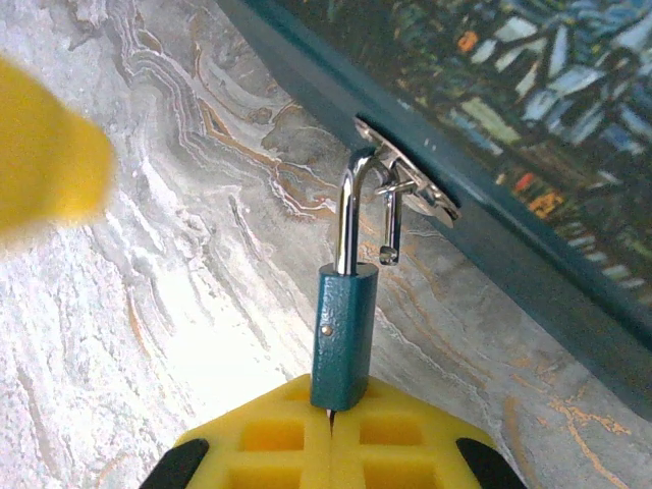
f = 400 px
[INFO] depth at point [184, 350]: 5.5 inches
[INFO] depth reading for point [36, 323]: 6.3 inches
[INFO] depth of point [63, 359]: 6.1 inches
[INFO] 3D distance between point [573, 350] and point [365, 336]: 2.6 inches
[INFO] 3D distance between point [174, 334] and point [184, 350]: 0.3 inches
